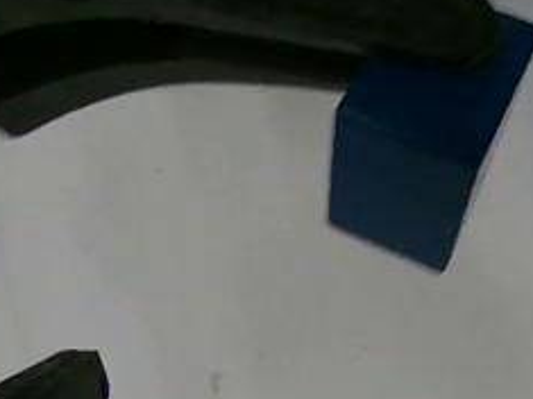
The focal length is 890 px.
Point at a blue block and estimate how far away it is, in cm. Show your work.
Location: (416, 137)
Edge pixels: (347, 91), (488, 149)
Size in pixels = √((488 − 347)² + (149 − 91)²) = 152 px
True size ≈ 2.9 cm
Depth = focal length × true size / size in pixels = 890 × 2.9 / 152 = 17.0 cm
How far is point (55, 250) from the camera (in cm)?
50.7
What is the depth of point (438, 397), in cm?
38.5
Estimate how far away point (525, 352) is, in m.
0.363
